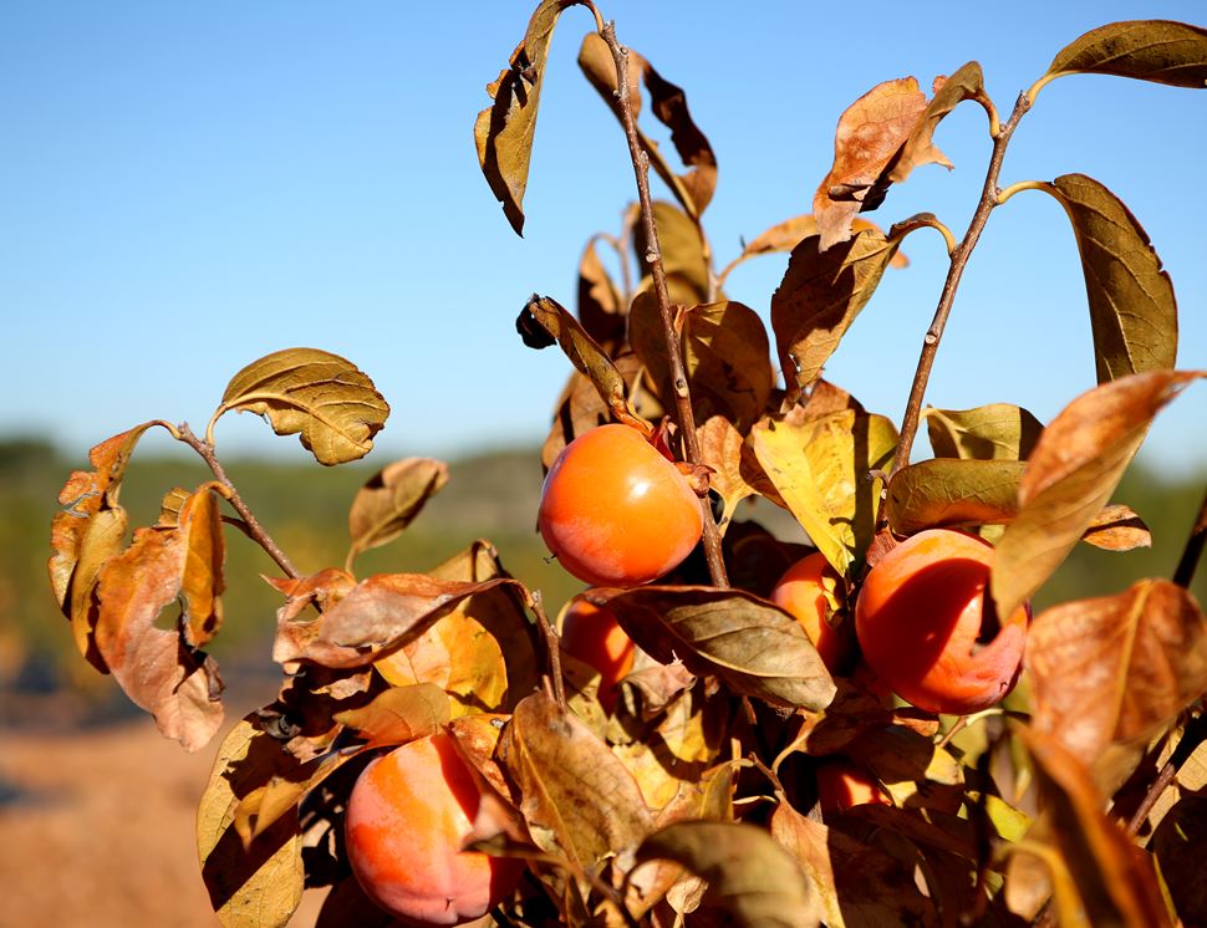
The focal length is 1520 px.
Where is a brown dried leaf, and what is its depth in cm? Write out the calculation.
Location: (159, 649)
Endpoints: (167, 737), (192, 495)
Size in pixels = √((192 − 167)² + (737 − 495)²) = 243 px
Actual size ≈ 9.6 cm
Depth = focal length × actual size / size in pixels = 1520 × 9.6 / 243 = 60.0 cm
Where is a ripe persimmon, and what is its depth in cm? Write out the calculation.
Location: (422, 836)
Endpoints: (390, 751), (457, 923)
Size in pixels = √((457 − 390)² + (923 − 751)²) = 185 px
Actual size ≈ 7.1 cm
Depth = focal length × actual size / size in pixels = 1520 × 7.1 / 185 = 58.3 cm
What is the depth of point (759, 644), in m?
0.55
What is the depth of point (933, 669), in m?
0.57
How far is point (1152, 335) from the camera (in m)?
0.59
